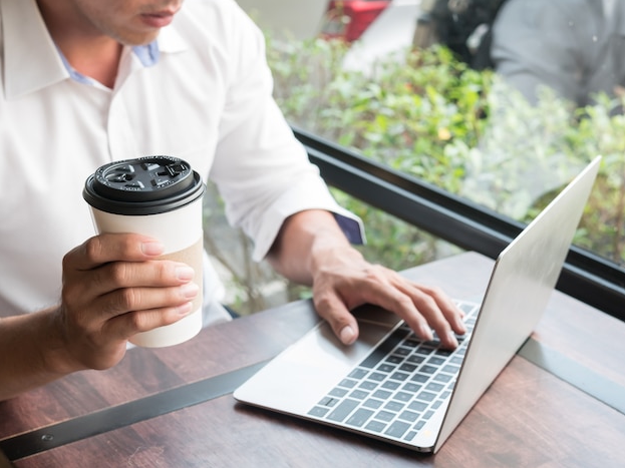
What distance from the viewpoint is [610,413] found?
3.37 ft

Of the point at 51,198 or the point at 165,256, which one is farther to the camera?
the point at 51,198

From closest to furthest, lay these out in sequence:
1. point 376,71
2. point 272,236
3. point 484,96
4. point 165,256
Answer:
point 165,256, point 272,236, point 484,96, point 376,71

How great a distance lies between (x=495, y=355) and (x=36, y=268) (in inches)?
30.5

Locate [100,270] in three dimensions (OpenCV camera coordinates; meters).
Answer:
(-0.23, 0.04, 0.82)

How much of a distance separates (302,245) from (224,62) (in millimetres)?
392

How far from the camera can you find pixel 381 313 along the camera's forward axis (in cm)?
123

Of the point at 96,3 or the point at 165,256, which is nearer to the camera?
the point at 165,256

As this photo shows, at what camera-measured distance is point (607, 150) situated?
1.65 m

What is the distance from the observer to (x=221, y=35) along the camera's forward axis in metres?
1.49

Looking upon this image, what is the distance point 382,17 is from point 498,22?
0.51 m

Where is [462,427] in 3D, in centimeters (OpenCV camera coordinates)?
(19, 25, 97)

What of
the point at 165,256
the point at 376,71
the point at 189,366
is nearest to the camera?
the point at 165,256

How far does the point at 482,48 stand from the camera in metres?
1.92

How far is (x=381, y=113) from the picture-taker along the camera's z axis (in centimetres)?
224

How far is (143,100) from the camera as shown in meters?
1.39

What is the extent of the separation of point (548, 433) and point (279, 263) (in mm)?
708

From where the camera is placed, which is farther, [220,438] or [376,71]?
[376,71]

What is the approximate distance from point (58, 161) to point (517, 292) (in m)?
0.78

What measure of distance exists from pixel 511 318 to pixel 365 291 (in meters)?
0.28

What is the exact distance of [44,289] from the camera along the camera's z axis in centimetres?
132

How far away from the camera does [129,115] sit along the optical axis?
1378mm

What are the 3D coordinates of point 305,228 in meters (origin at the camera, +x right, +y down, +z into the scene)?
(-0.01, -0.01, 1.47)
